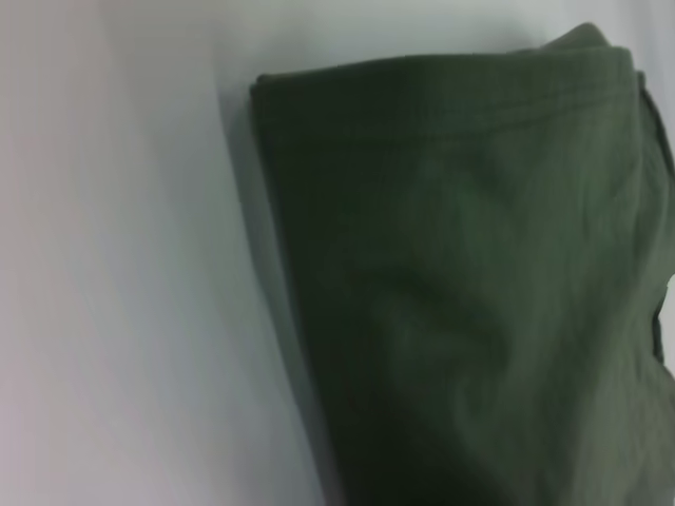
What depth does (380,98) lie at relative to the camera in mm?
160

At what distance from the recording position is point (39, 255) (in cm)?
12.7

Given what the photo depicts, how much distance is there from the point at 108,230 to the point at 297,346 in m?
0.062

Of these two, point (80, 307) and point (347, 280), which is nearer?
point (80, 307)

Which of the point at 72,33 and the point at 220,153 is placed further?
the point at 220,153

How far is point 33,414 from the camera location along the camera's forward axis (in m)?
0.123

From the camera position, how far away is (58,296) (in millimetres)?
129

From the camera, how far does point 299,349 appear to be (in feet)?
0.580

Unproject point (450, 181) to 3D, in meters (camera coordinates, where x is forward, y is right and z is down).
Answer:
(0.169, 0.032, -0.020)

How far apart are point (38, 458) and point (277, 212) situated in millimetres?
84

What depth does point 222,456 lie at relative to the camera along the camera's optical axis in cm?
15.3

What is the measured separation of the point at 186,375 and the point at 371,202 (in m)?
0.062

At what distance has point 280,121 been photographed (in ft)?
0.548

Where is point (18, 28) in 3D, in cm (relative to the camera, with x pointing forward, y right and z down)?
(13.0, -6.3, -4.6)

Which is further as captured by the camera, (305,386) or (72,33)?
(305,386)

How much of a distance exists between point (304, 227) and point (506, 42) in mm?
191

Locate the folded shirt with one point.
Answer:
[474,296]

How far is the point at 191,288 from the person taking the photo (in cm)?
15.2
